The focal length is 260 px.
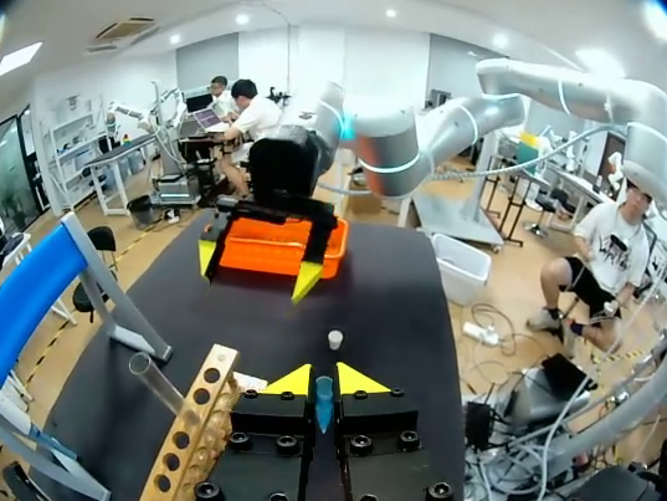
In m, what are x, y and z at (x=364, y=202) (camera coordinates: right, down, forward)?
(0.313, -0.488, 2.618)

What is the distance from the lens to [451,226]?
2.165m

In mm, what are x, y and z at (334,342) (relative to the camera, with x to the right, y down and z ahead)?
(3, 142, 390)

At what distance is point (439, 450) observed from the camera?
26.4 cm

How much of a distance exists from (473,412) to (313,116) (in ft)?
3.816

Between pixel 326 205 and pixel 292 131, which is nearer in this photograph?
pixel 292 131

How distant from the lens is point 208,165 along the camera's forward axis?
2.429 m

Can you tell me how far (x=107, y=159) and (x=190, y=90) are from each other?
3.830 meters

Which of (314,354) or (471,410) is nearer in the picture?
(314,354)

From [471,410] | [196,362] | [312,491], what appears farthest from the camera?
[471,410]

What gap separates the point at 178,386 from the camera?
0.318 m

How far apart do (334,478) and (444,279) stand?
4.648 feet

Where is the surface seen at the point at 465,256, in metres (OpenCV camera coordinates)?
(0.868, 0.030, 1.590)

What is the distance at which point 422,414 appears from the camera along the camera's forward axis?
0.313 meters

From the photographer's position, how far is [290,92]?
454.0cm

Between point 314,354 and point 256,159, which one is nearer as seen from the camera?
point 256,159

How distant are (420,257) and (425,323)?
0.208 metres

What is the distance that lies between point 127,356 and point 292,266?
37.6 cm

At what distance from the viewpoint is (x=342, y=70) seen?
4.099 metres

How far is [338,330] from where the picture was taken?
438 mm

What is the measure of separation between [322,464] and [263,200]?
331 millimetres

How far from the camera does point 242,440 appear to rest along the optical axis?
58 mm

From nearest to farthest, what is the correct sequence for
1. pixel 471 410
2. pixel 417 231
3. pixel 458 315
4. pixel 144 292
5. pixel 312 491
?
1. pixel 312 491
2. pixel 144 292
3. pixel 417 231
4. pixel 471 410
5. pixel 458 315
